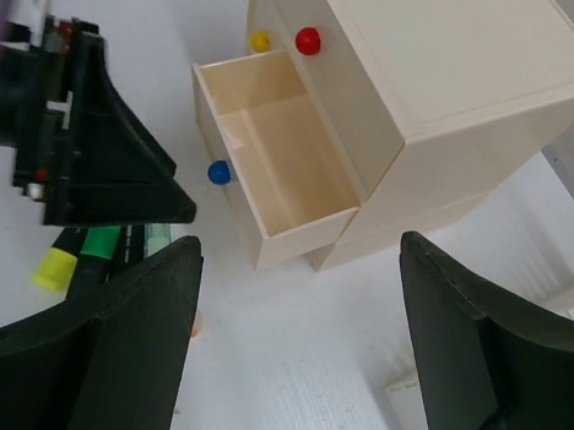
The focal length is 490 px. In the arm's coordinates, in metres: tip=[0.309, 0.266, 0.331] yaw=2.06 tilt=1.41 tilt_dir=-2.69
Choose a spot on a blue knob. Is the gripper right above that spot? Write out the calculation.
Blue knob: pixel (218, 169)
Spot straight below the gripper: (226, 385)
Error right in the picture ≈ -0.026 m
Error up in the picture ≈ 0.132 m
Picture right, in the arm's axes = (cos(yaw), sin(yaw)) = (cos(2.06), sin(2.06)) = (-0.470, 0.883)
Picture up, in the arm's axes = (-sin(yaw), cos(yaw)) = (-0.883, -0.470)
Move = error right × picture right + error up × picture up = -0.026 × (-0.470, 0.883) + 0.132 × (-0.883, -0.470) = (-0.104, -0.085) m
Target = tip + move = (0.309, 0.266) + (-0.104, -0.085) = (0.205, 0.181) m
Length of the move = √((-0.104)² + (-0.085)²) = 0.134 m
Lined up (within 0.02 m)? 0.134 ≥ 0.02, so no
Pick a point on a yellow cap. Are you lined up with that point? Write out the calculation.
Yellow cap: pixel (52, 276)
Spot straight below the gripper: (226, 385)
Error right in the picture ≈ -0.153 m
Error up in the picture ≈ 0.079 m
Picture right, in the arm's axes = (cos(yaw), sin(yaw)) = (cos(2.06), sin(2.06)) = (-0.470, 0.883)
Picture up, in the arm's axes = (-sin(yaw), cos(yaw)) = (-0.883, -0.470)
Move = error right × picture right + error up × picture up = -0.153 × (-0.470, 0.883) + 0.079 × (-0.883, -0.470) = (0.002, -0.172) m
Target = tip + move = (0.309, 0.266) + (0.002, -0.172) = (0.311, 0.094) m
Length of the move = √(0.002² + (-0.172)²) = 0.172 m
Lined up (within 0.02 m)? 0.172 ≥ 0.02, so no
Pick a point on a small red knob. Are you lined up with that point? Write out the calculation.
Small red knob: pixel (308, 38)
Spot straight below the gripper: (226, 385)
Error right in the picture ≈ 0.022 m
Error up in the picture ≈ 0.191 m
Picture right, in the arm's axes = (cos(yaw), sin(yaw)) = (cos(2.06), sin(2.06)) = (-0.470, 0.883)
Picture up, in the arm's axes = (-sin(yaw), cos(yaw)) = (-0.883, -0.470)
Move = error right × picture right + error up × picture up = 0.022 × (-0.470, 0.883) + 0.191 × (-0.883, -0.470) = (-0.179, -0.070) m
Target = tip + move = (0.309, 0.266) + (-0.179, -0.070) = (0.130, 0.196) m
Length of the move = √((-0.179)² + (-0.070)²) = 0.192 m
Lined up (within 0.02 m)? 0.192 ≥ 0.02, so no
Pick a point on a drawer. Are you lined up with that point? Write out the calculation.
Drawer: pixel (288, 191)
Spot straight below the gripper: (226, 385)
Error right in the picture ≈ 0.032 m
Error up in the picture ≈ 0.139 m
Picture right, in the arm's axes = (cos(yaw), sin(yaw)) = (cos(2.06), sin(2.06)) = (-0.470, 0.883)
Picture up, in the arm's axes = (-sin(yaw), cos(yaw)) = (-0.883, -0.470)
Move = error right × picture right + error up × picture up = 0.032 × (-0.470, 0.883) + 0.139 × (-0.883, -0.470) = (-0.138, -0.037) m
Target = tip + move = (0.309, 0.266) + (-0.138, -0.037) = (0.171, 0.229) m
Length of the move = √((-0.138)² + (-0.037)²) = 0.143 m
Lined up (within 0.02 m)? 0.143 ≥ 0.02, so no
